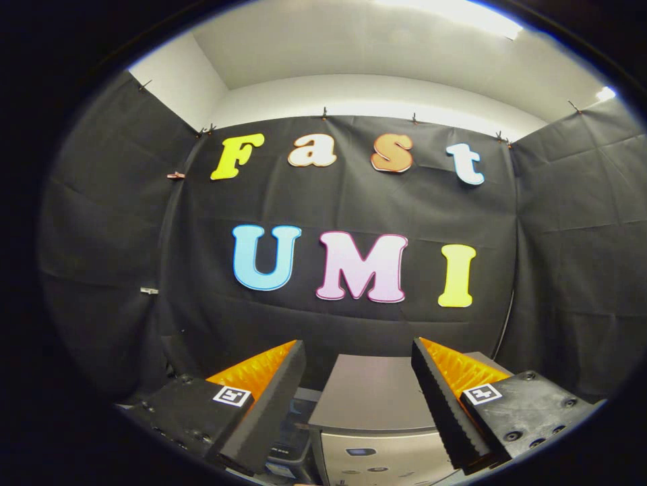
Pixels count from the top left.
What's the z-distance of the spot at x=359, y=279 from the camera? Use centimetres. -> about 84.4 cm
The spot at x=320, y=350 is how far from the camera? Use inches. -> about 31.5 in
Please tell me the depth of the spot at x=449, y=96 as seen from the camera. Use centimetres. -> about 117.6 cm
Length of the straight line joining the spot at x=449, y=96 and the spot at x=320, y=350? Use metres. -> about 2.159 m
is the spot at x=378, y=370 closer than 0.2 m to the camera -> no
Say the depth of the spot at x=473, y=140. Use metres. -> about 0.906 m
